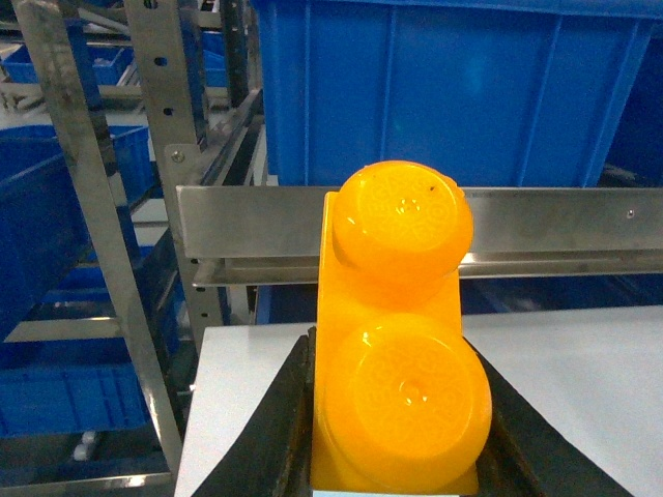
How far is the point at (x=510, y=79) from me, looking through this camera?
=> Roughly 34.5 centimetres from the viewpoint.
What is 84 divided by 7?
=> 84 divided by 7 is 12.
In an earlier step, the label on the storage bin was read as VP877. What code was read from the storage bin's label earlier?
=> The code read from the label was VP877.
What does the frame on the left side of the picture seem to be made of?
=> Bare, shiny metal
Give the depth of the point at (x=80, y=71) relative to the camera.
=> Depth: 38.2 centimetres.
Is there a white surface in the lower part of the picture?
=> Yes, there is a white surface in the lower part of the picture.
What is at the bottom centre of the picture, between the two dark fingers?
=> It is a smooth, rounded orange-yellow object.
